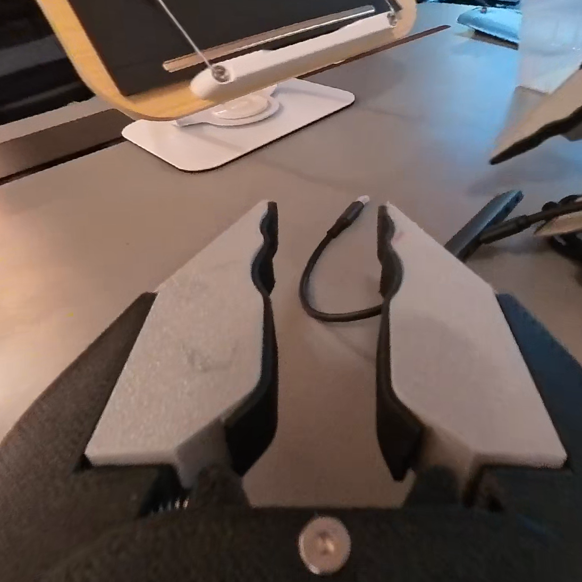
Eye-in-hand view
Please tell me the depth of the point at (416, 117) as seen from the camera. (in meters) 0.413 m
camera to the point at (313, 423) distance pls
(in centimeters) 19.8 cm
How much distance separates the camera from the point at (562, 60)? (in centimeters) 38.0 cm
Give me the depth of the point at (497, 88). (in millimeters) 443 mm
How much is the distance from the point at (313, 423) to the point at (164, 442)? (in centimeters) 13.7 cm
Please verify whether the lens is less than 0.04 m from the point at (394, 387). No
